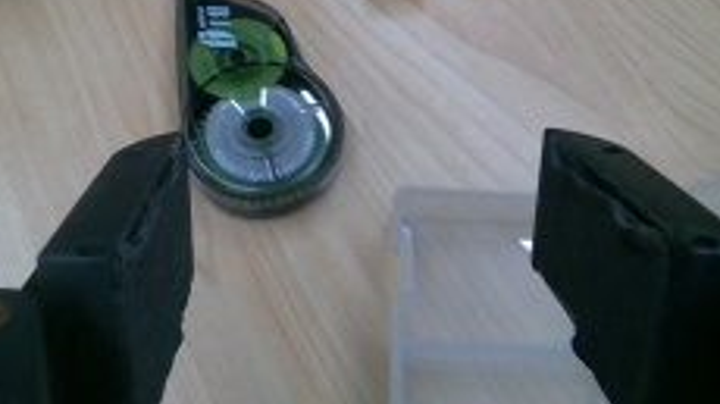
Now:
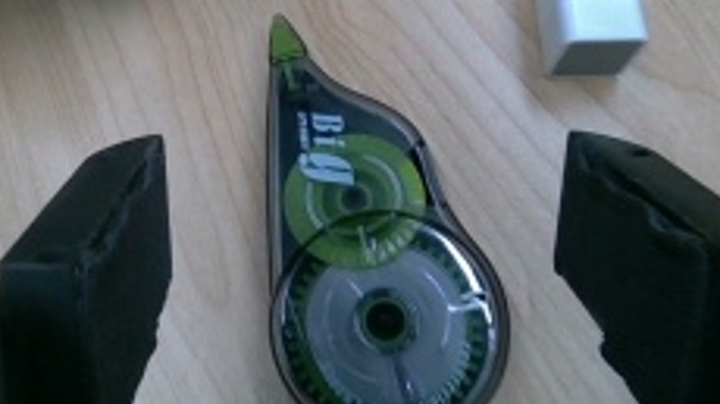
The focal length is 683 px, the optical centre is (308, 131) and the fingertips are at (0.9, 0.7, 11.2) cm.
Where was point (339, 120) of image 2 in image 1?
[226, 9]
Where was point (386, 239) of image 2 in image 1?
[260, 80]
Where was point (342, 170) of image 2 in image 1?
[229, 39]
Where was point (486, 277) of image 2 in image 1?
[329, 101]
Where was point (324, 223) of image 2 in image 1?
[216, 72]
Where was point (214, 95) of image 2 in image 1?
[139, 10]
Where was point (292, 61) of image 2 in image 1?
out of view
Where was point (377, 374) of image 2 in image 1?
[254, 158]
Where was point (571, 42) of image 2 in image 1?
out of view
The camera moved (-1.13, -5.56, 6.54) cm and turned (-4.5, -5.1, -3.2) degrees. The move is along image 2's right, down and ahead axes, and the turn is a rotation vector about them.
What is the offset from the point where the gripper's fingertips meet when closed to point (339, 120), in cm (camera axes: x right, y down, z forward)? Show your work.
In image 1: (226, 9)
Lens distortion: small
Corrected for the turn = (226, 9) rotated by (4.5, 5.1, 3.2) degrees = (295, -49)
Disparity in y = -49 - 120 = -169 px
Pixels from centre = -49 - 131 = -180 px
Depth = (focal length · move down - pixels from centre · move ahead) / disparity = (683 · (-5.56) - (-180) · 6.54) / (-169) = (-3797.48 - (-1177.2)) / (-169) = -2620.28 / (-169) = 15.5 cm
Right of the camera = (x - centre x) · depth / focal length = (339 - 308) · 15.5 / 683 = 0.7 cm
Down from the camera = (y - centre y) · depth / focal length = (120 - 131) · 15.5 / 683 = -0.2 cm
Offset = (right, down, depth) - fingertips = (0.7, -0.2, 15.5) - (0.9, 0.7, 11.2) = (-0.2, -0.9, 4.3) cm
Is that point where the fingertips would close? no
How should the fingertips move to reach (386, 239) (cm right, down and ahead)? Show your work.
In image 1: (260, 80)
Lens distortion: small
Corrected for the turn = (260, 80) rotated by (4.5, 5.1, 3.2) degrees = (325, 25)
Disparity in y = 25 - 239 = -214 px
Pixels from centre = 25 - 131 = -106 px
Depth = (focal length · move down - pixels from centre · move ahead) / disparity = (683 · (-5.56) - (-106) · 6.54) / (-214) = (-3797.48 - (-693.24)) / (-214) = -3104.24 / (-214) = 14.5 cm
Right of the camera = (x - centre x) · depth / focal length = (386 - 308) · 14.5 / 683 = 1.7 cm
Down from the camera = (y - centre y) · depth / focal length = (239 - 131) · 14.5 / 683 = 2.3 cm
Offset = (right, down, depth) - fingertips = (1.7, 2.3, 14.5) - (0.9, 0.7, 11.2) = (0.8, 1.6, 3.3) cm
Is that point where the fingertips would close? no
